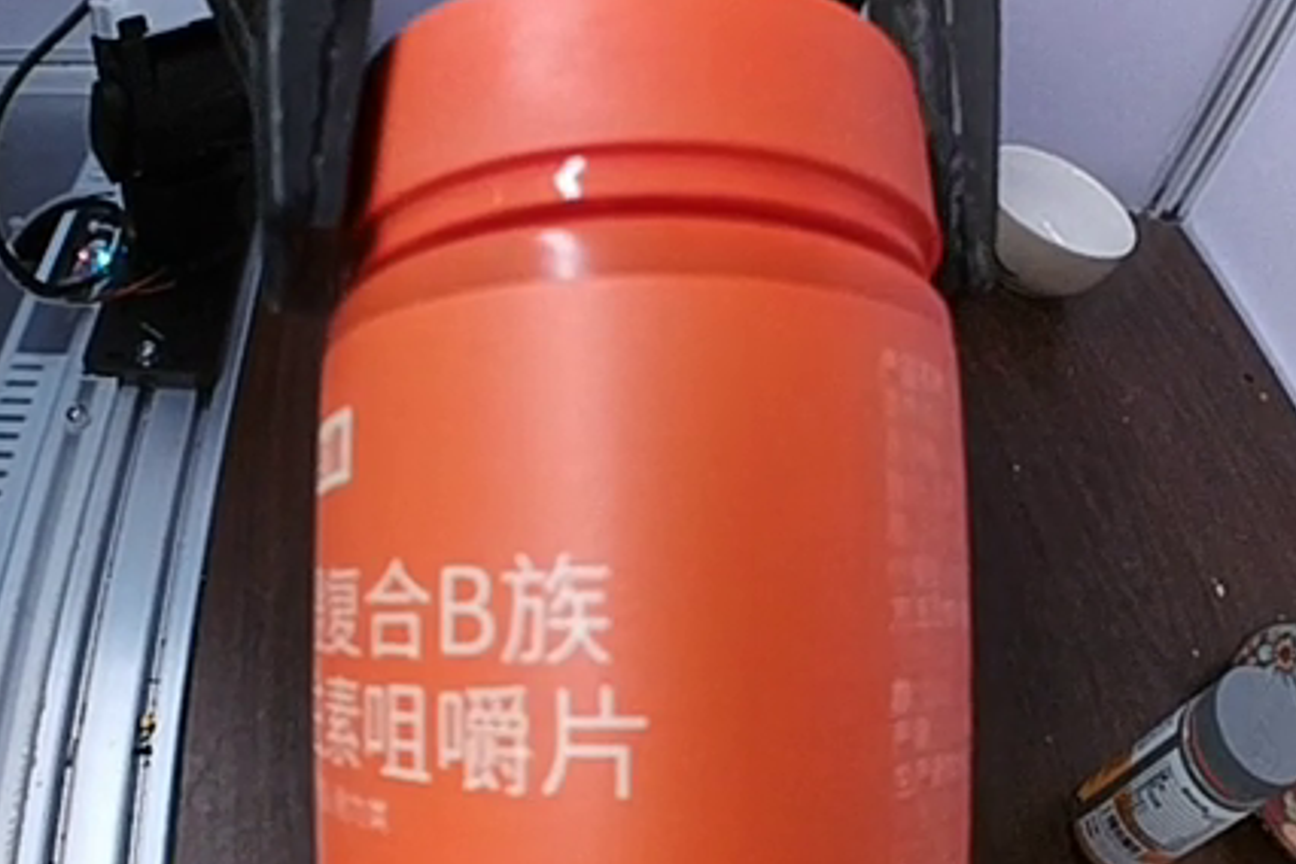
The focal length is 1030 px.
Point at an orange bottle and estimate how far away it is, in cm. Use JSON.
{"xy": [646, 655], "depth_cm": 5.6}
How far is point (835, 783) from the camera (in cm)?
5.7
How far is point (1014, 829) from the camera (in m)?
0.400
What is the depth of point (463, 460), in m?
0.061
